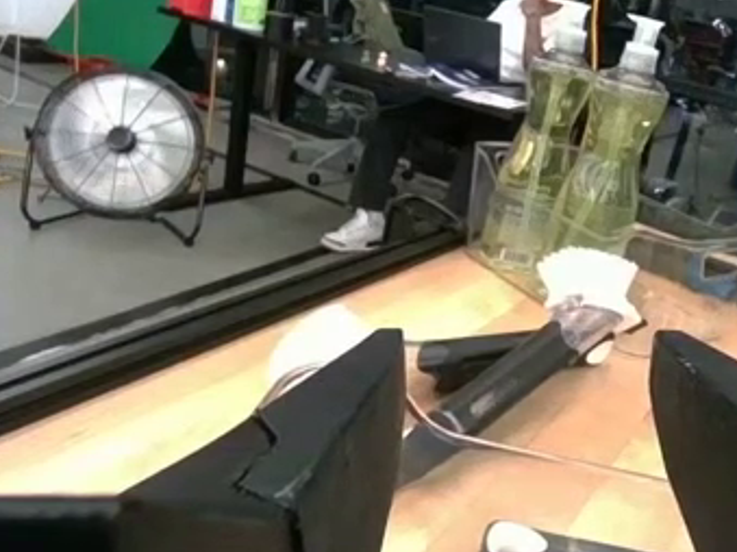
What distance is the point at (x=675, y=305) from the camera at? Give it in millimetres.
The point at (x=675, y=305) sits about 639mm away.
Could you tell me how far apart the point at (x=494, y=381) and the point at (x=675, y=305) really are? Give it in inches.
~12.7in
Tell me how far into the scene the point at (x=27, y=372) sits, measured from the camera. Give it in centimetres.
Roughly 38.2cm from the viewpoint.
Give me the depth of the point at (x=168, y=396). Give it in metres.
The depth is 0.401m.
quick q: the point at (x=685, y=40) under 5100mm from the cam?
yes
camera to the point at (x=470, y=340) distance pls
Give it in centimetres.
It's roughly 46.0cm from the lens.
